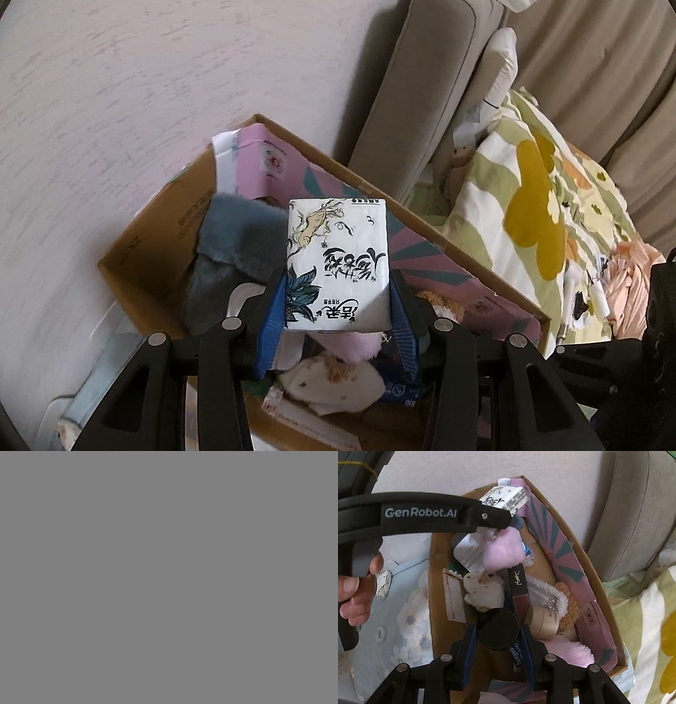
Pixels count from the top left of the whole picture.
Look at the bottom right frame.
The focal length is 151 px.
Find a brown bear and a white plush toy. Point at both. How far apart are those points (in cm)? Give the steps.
Brown bear: at (571, 611), depth ~ 15.7 cm
White plush toy: at (484, 593), depth ~ 18.1 cm
Offset across the image ~ 10.3 cm
Depth offset = 18.1 - 15.7 = 2.4 cm
Total distance = sqrt(offset across the image**2 + depth offset**2) = sqrt(10.3**2 + 2.4**2) = 10.6 cm
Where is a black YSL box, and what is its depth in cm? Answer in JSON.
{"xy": [519, 580], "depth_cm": 17.0}
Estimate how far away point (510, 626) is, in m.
0.115
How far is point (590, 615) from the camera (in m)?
0.131
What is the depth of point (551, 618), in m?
0.137
